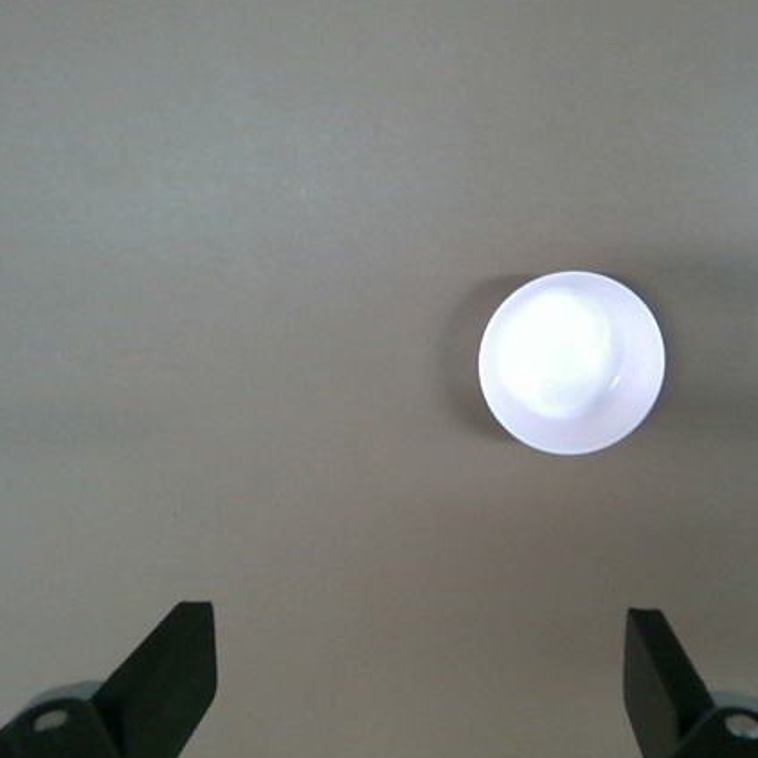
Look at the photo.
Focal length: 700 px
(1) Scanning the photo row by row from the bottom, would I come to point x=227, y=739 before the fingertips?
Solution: yes
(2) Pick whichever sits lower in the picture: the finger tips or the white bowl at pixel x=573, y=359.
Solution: the finger tips
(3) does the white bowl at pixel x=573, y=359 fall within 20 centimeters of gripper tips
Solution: no
